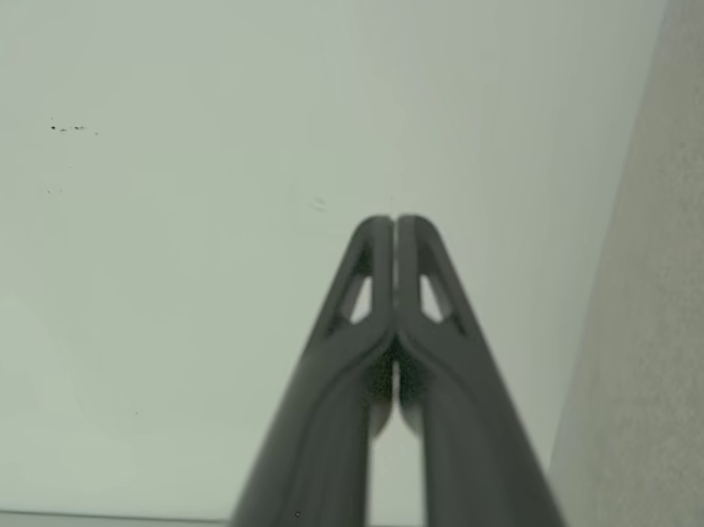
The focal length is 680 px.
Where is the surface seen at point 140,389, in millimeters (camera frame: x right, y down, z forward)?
(-217, 128, 712)

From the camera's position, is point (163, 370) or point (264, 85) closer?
point (264, 85)

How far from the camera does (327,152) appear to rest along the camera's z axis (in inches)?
21.60

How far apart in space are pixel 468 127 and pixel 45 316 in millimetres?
436

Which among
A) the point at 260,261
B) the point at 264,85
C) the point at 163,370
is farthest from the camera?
the point at 163,370

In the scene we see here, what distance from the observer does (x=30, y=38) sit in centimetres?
50.7

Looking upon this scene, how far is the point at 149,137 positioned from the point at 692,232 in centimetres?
42.1

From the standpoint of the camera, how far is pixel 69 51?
20.12 inches

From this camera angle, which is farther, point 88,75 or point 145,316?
point 145,316

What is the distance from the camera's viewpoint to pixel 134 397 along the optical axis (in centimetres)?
71.9

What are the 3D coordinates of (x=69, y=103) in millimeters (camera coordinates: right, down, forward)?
(-226, -129, 534)

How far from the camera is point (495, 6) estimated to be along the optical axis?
1.564 ft

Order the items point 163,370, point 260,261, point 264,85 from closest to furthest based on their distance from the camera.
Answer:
point 264,85 → point 260,261 → point 163,370

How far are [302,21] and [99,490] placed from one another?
0.596m

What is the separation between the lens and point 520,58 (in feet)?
1.641

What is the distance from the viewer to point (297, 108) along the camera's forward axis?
20.80 inches

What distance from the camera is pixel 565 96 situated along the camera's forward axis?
520 mm

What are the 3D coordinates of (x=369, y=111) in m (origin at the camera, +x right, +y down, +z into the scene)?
(0.014, -0.123, 0.525)

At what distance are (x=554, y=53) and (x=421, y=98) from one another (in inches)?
4.30

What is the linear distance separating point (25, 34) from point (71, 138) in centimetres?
8.8

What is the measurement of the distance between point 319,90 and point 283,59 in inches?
1.43

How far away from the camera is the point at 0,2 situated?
1.620 feet

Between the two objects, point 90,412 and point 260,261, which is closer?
point 260,261
